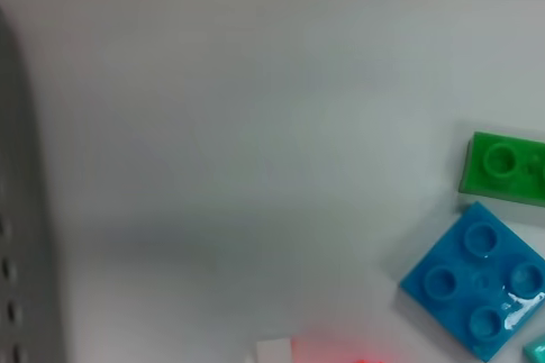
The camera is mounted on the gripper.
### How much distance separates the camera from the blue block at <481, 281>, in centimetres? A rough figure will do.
18 cm

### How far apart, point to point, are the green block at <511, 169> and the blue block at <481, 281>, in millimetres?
31 mm

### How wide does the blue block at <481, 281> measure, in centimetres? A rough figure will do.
3 cm

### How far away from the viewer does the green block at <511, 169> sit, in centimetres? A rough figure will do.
18 cm

